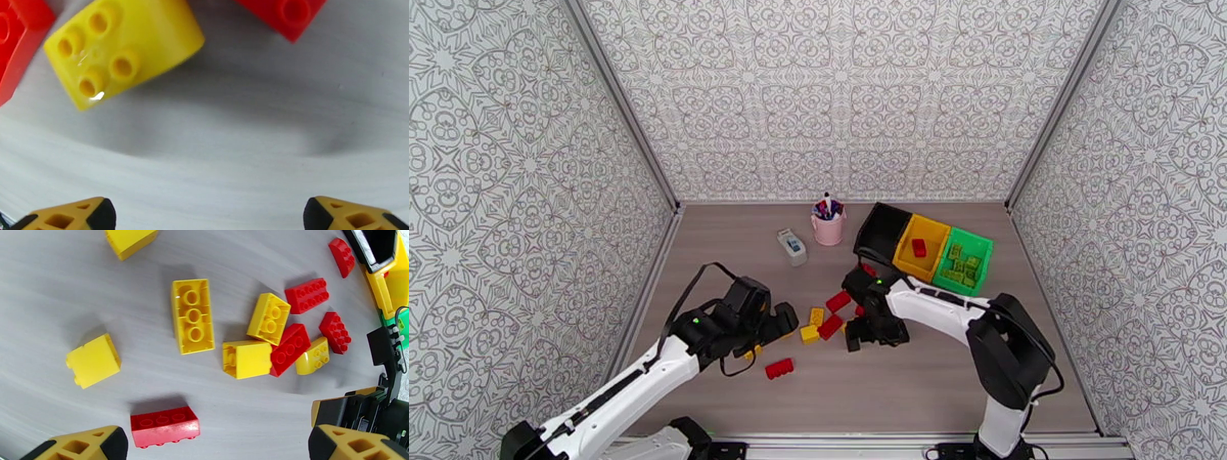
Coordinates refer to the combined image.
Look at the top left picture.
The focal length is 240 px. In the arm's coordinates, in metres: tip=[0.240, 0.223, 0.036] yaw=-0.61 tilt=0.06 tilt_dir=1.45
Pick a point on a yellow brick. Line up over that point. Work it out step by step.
Yellow brick: at (123, 35)
Where the gripper would land: (219, 174)
Gap right in the image ≈ -0.028 m
Gap up in the image ≈ 0.072 m
Image right, in the arm's axes = (cos(yaw), sin(yaw)) = (cos(-0.61), sin(-0.61)) = (0.820, -0.573)
Image up, in the arm's axes = (-sin(yaw), cos(yaw)) = (0.573, 0.820)
Move = gap right × image right + gap up × image up = -0.028 × (0.820, -0.573) + 0.072 × (0.573, 0.820) = (0.018, 0.075) m
New position = tip + move = (0.240, 0.223) + (0.018, 0.075) = (0.258, 0.298) m
Length of the move = √(0.018² + 0.075²) = 0.077 m
Already lined up (within 0.02 m)? 0.077 ≥ 0.02, so no
